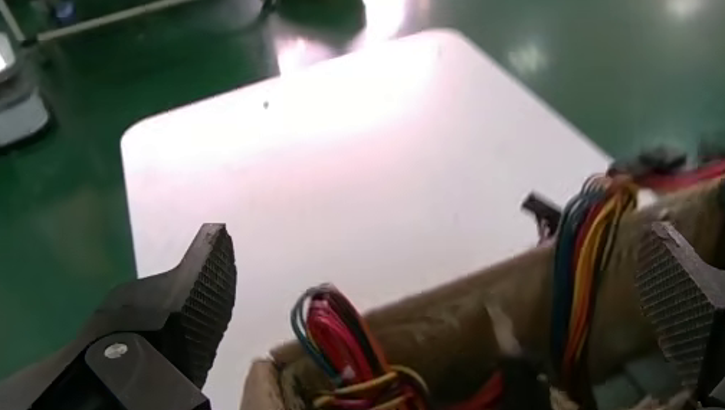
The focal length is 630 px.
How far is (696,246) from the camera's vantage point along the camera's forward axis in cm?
33.8

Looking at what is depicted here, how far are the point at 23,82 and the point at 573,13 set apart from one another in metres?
2.115

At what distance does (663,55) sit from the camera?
2221 mm

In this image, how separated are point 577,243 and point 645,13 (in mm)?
2496

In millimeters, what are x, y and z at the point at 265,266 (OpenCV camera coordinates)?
(-109, 70, 715)

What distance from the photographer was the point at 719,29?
7.511 feet

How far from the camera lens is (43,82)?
9.099ft

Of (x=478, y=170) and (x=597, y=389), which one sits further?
(x=478, y=170)

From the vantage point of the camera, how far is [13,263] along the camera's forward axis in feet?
6.358

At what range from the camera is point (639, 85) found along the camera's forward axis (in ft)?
6.926

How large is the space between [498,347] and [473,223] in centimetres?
42.2

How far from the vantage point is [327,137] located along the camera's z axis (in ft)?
2.894

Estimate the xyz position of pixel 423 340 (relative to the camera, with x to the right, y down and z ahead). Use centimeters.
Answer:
(3.0, 6.6, 30.6)

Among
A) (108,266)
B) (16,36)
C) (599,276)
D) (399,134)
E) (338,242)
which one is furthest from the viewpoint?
(16,36)

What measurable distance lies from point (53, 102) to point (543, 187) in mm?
2422

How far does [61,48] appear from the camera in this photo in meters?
2.988

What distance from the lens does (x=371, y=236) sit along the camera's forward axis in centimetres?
72.4

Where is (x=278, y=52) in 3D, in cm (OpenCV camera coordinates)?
(-34.9, -63.8, 264.9)

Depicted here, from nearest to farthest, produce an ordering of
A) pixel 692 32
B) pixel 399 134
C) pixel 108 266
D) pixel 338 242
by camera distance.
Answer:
pixel 338 242
pixel 399 134
pixel 108 266
pixel 692 32

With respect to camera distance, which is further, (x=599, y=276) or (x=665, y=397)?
(x=665, y=397)

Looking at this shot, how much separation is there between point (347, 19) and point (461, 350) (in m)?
2.619

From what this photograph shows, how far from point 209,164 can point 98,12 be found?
9.054 feet

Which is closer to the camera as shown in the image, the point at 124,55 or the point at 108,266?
the point at 108,266
